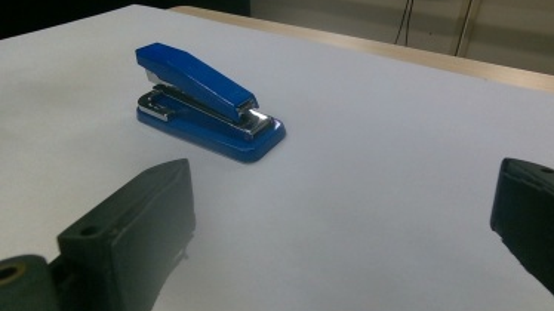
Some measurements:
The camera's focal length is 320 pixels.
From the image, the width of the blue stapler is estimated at 58 millimeters.
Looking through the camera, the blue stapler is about 255 millimeters away.
